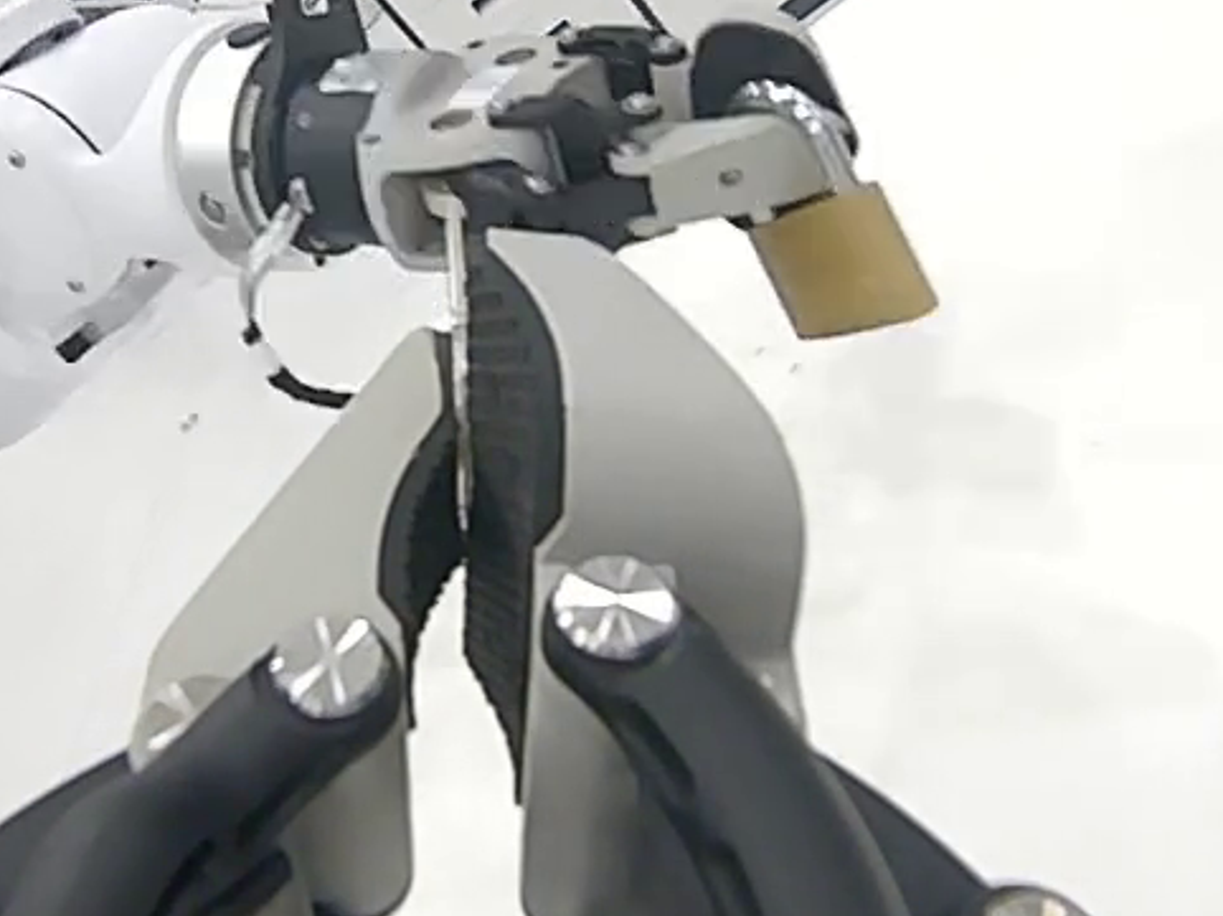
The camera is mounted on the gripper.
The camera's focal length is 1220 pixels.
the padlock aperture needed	3.3 centimeters
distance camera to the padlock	29.4 centimeters
